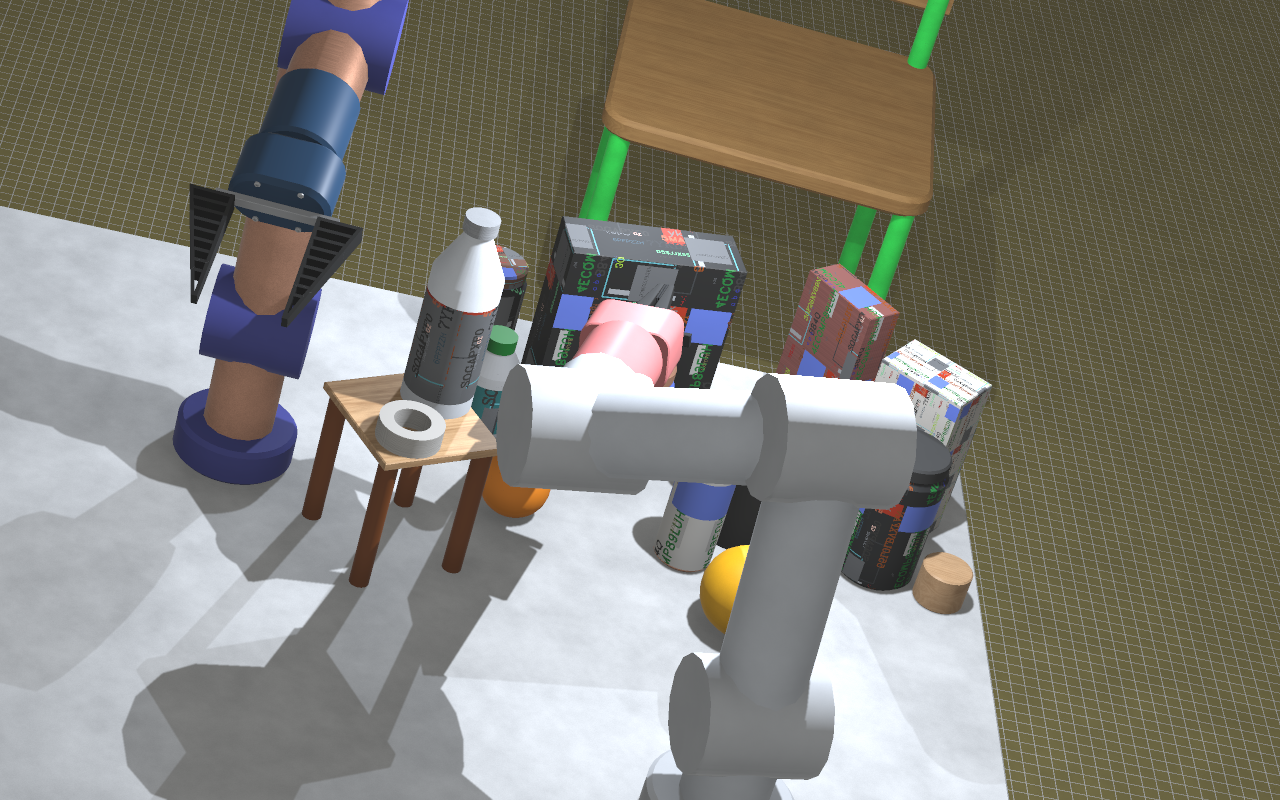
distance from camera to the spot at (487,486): 273 cm
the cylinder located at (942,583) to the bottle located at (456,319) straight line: 53 cm
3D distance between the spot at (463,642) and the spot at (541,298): 39 cm
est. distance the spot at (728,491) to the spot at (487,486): 21 cm
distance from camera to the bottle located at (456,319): 255 cm
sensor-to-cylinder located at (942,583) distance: 278 cm
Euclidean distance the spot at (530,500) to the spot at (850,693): 33 cm
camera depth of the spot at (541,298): 284 cm
